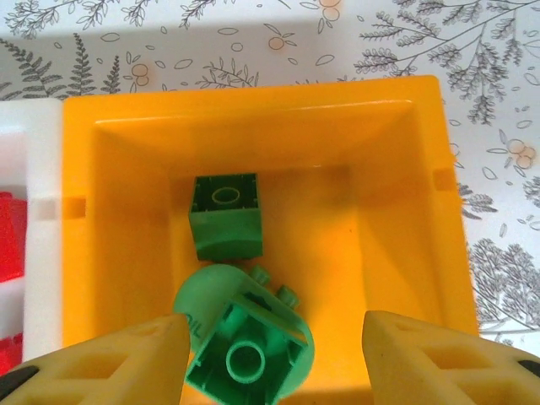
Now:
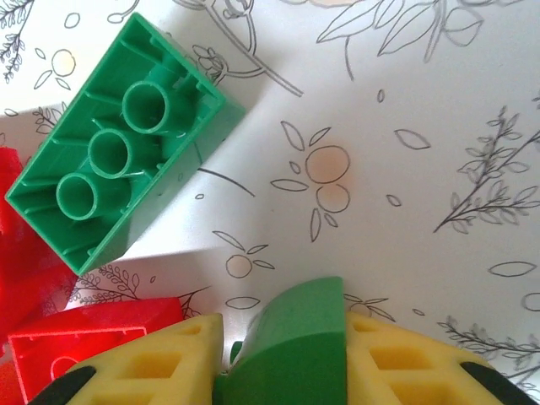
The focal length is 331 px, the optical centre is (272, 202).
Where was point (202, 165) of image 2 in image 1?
out of view
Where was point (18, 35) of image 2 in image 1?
out of view
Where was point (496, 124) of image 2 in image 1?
out of view
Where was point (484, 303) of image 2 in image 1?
out of view
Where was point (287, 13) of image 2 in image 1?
out of view
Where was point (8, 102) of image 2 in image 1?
out of view
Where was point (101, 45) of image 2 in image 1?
out of view
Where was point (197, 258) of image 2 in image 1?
out of view
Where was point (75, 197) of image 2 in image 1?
out of view
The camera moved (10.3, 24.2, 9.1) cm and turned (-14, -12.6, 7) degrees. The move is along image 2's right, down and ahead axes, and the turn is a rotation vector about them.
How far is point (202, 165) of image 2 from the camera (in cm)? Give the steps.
In image 1: out of view, so can't triangulate
Depth by eye ≈ 10.4 cm
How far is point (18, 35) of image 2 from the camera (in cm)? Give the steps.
In image 1: out of view, so can't triangulate
Depth by eye ≈ 11.1 cm
